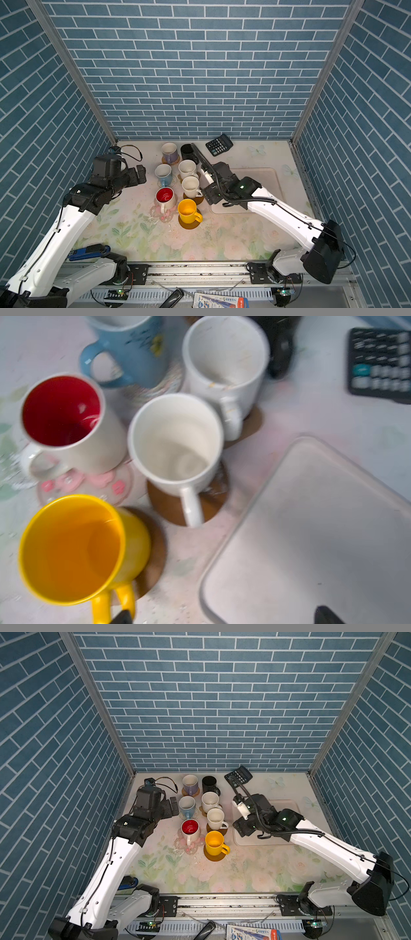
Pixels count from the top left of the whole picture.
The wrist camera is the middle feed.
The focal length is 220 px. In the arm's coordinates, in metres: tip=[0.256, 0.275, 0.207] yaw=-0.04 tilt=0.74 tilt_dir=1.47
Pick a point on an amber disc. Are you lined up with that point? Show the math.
Amber disc: at (154, 556)
Going straight down, the gripper lands at: (209, 578)
Error right in the image ≈ -0.069 m
Error up in the image ≈ 0.025 m
Image right, in the arm's axes = (cos(yaw), sin(yaw)) = (cos(-0.04), sin(-0.04)) = (0.999, -0.040)
Image up, in the arm's axes = (-sin(yaw), cos(yaw)) = (0.040, 0.999)
Move = error right · image right + error up · image up = -0.069 · (0.999, -0.040) + 0.025 · (0.040, 0.999) = (-0.068, 0.028) m
Goal = tip + move = (0.256, 0.275) + (-0.068, 0.028) = (0.188, 0.303) m
Distance to move = √((-0.068)² + 0.028²) = 0.074 m
Lined up (within 0.02 m)? 0.074 ≥ 0.02, so no
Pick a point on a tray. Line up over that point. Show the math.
Tray: at (378, 559)
Going straight down, the gripper lands at: (209, 578)
Error right in the image ≈ 0.229 m
Error up in the image ≈ 0.021 m
Image right, in the arm's axes = (cos(yaw), sin(yaw)) = (cos(-0.04), sin(-0.04)) = (0.999, -0.040)
Image up, in the arm's axes = (-sin(yaw), cos(yaw)) = (0.040, 0.999)
Move = error right · image right + error up · image up = 0.229 · (0.999, -0.040) + 0.021 · (0.040, 0.999) = (0.230, 0.012) m
Goal = tip + move = (0.256, 0.275) + (0.230, 0.012) = (0.486, 0.287) m
Distance to move = √(0.230² + 0.012²) = 0.230 m
Lined up before the move (within 0.02 m)? 0.230 ≥ 0.02, so no
